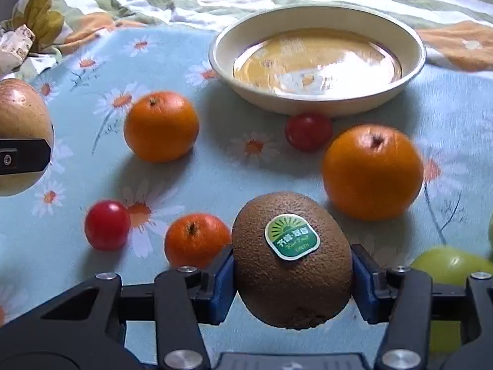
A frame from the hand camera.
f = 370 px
Between the kiwi at [292, 294] and the cherry tomato at [107, 220], which is nearer the lens? kiwi
63 mm of clearance, enough for the kiwi at [292, 294]? yes
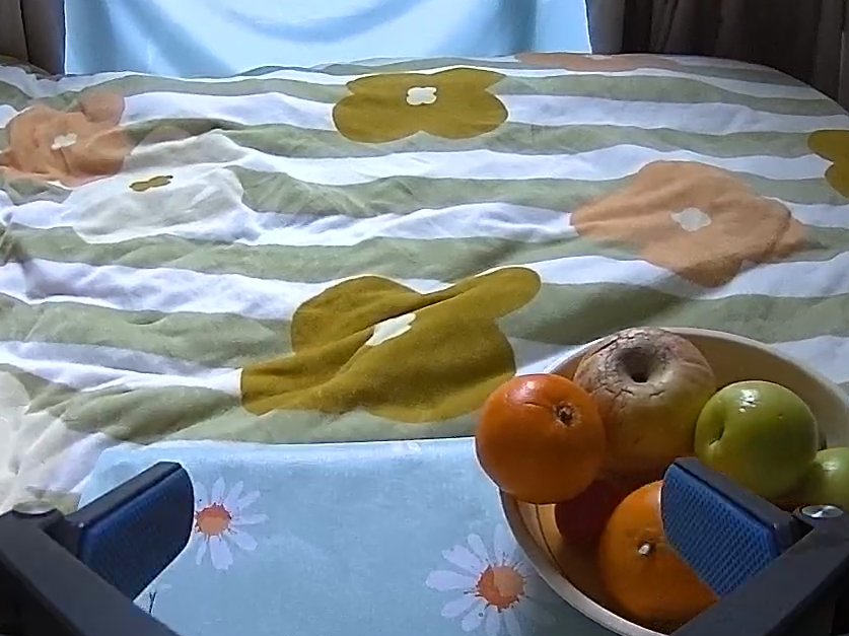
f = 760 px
Between the bowl at [733, 356] and the orange at [542, 443], which is nearer the lens? orange
120 mm of clearance, enough for the orange at [542, 443]? yes
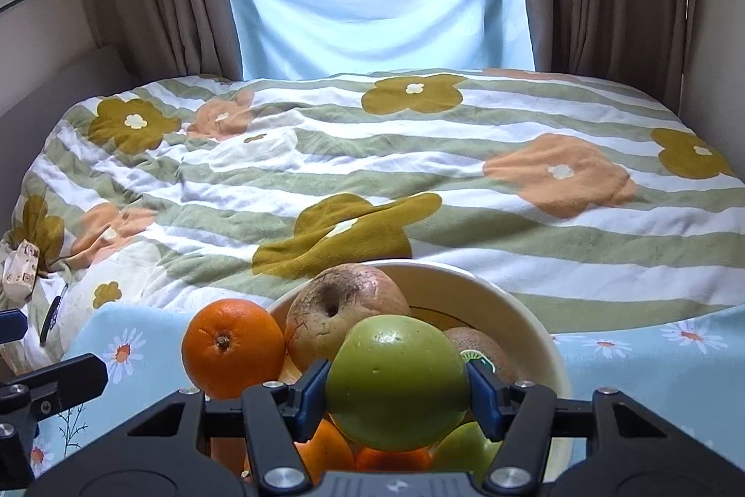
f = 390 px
Between the green apple at [397, 390] and the daisy-print cloth at [672, 373], which is nearer the lens? green apple
100 mm of clearance, enough for the green apple at [397, 390]? yes
